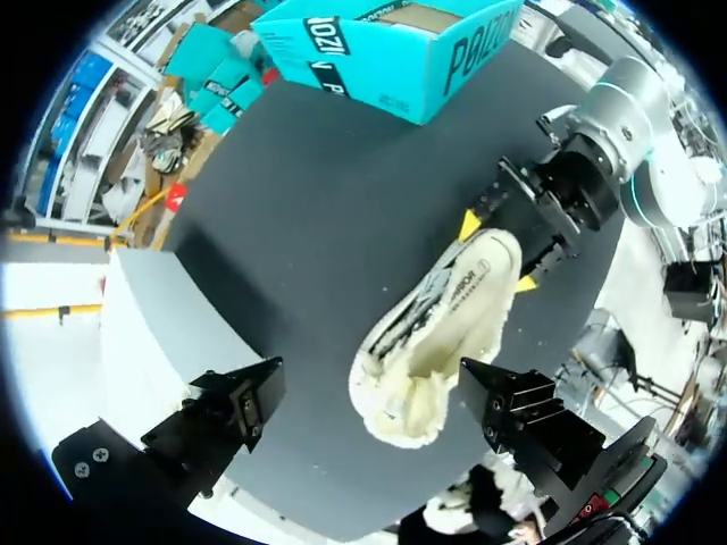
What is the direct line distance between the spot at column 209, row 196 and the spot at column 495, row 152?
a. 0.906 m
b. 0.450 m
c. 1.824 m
b.
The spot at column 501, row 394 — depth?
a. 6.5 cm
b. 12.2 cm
a.
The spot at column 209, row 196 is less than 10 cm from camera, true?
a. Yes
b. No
b.
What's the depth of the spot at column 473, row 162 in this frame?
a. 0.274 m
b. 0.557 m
a.
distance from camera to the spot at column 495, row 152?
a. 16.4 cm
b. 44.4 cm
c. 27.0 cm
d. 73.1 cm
c.
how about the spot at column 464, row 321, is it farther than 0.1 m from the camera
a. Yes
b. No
a.
